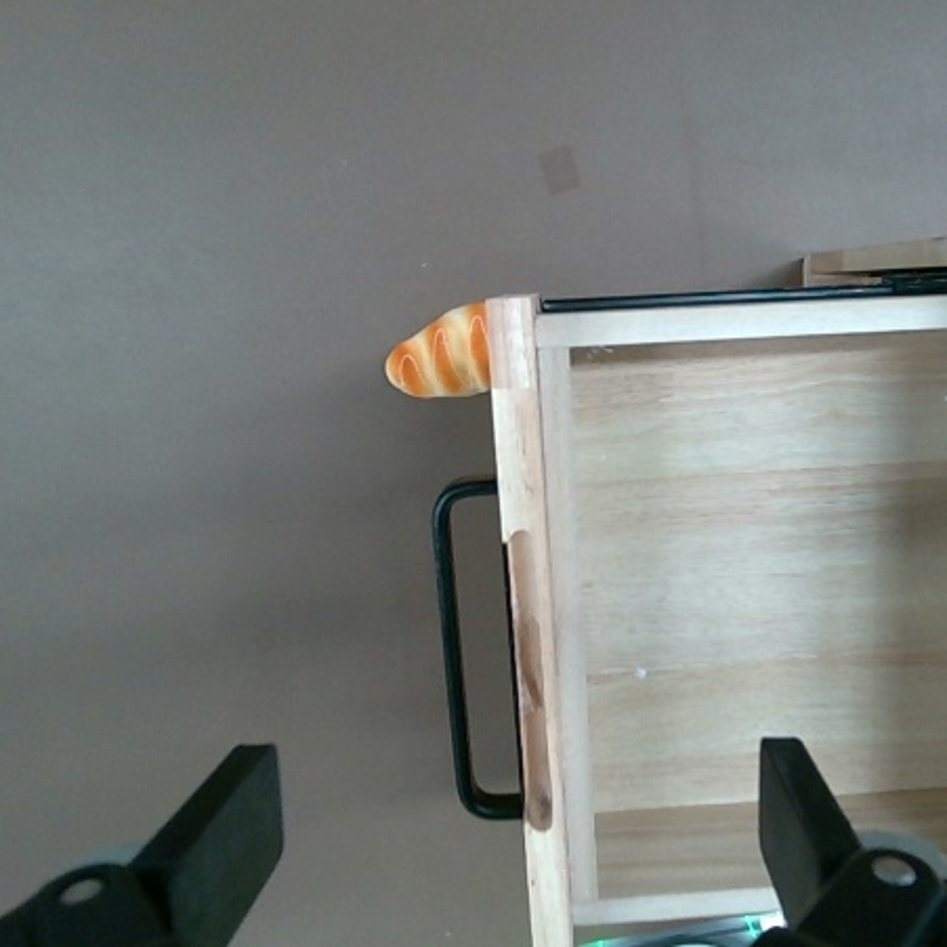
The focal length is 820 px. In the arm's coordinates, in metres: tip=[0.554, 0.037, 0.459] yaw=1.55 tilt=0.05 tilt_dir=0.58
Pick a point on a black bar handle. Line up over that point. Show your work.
Black bar handle: at (488, 805)
Where the gripper would land: (529, 510)
Gap right in the image ≈ -0.025 m
Gap up in the image ≈ -0.165 m
Image right, in the arm's axes = (cos(yaw), sin(yaw)) = (cos(1.55), sin(1.55)) = (0.021, 1.000)
Image up, in the arm's axes = (-sin(yaw), cos(yaw)) = (-1.000, 0.021)
Move = gap right × image right + gap up × image up = -0.025 × (0.021, 1.000) + (-0.165) × (-1.000, 0.021) = (0.164, -0.028) m
Goal = tip + move = (0.554, 0.037) + (0.164, -0.028) = (0.718, 0.009) m
Length of the move = √(0.164² + (-0.028)²) = 0.166 m
Already lined up (within 0.02 m)? 0.166 ≥ 0.02, so no
